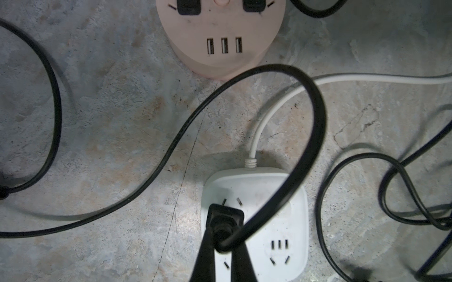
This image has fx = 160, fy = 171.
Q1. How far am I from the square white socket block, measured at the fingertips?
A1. about 50 mm

